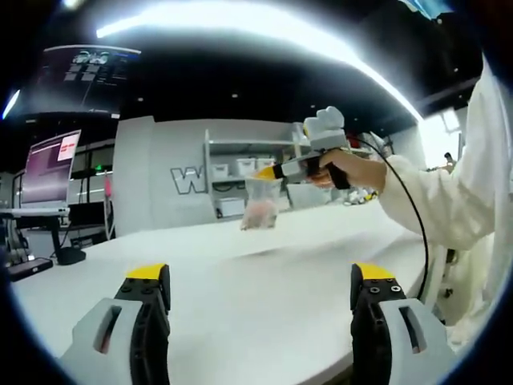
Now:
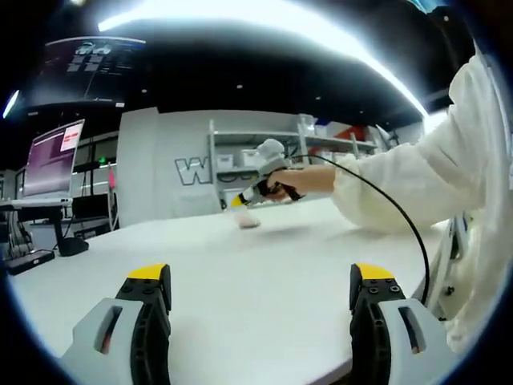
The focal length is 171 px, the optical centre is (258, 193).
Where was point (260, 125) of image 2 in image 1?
[255, 134]
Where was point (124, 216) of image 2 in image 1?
[120, 224]
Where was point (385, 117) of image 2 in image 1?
[380, 123]
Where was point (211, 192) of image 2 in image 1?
[206, 202]
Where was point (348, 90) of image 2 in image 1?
[342, 97]
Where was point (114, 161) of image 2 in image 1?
[110, 169]
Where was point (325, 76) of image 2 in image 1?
[319, 84]
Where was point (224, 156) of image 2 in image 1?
[219, 166]
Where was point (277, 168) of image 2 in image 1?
moved
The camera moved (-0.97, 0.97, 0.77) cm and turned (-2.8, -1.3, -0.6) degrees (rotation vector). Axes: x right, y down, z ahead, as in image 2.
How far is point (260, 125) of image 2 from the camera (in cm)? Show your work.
Same point in image 1: (255, 134)
Lens distortion: small
Corrected for the turn = (255, 134) rotated by (2.8, 1.3, 0.6) degrees = (260, 124)
Parallax in y = 124 - 125 = -1 px, too small to triangulate
Depth ~ 346.5 cm
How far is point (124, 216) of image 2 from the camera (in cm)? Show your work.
Same point in image 1: (120, 224)
Lens distortion: too large to triangulate
Depth ~ 216.9 cm
